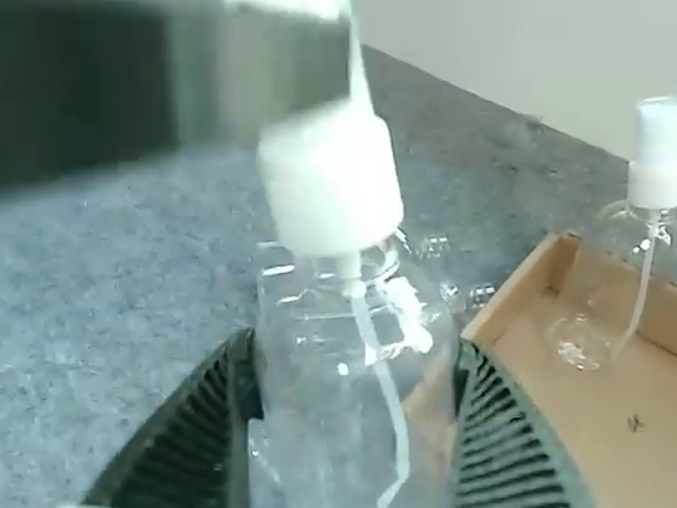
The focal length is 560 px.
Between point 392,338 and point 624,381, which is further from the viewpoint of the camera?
point 624,381

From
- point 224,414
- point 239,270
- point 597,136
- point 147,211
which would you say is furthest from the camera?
point 597,136

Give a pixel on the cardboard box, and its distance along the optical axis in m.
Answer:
(675, 405), 0.278 m

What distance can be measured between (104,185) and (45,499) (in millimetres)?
216

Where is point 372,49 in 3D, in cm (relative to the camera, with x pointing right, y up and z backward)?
(3.4, 20.3, -55.9)

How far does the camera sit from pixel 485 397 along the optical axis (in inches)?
4.14

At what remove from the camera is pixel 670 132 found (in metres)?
0.21

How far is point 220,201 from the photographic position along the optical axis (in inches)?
15.28

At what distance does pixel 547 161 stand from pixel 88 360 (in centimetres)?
34.2

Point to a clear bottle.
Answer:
(333, 353)

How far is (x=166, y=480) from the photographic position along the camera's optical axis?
0.08 meters

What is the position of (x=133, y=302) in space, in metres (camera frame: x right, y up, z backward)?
(-0.113, -0.027, -0.324)

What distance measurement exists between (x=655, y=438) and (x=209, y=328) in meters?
0.23

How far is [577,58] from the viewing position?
426mm

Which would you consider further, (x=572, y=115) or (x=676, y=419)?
(x=572, y=115)

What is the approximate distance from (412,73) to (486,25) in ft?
0.27

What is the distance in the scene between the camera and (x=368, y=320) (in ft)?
0.33

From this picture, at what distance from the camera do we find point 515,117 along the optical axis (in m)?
0.48

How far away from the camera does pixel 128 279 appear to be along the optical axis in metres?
0.34
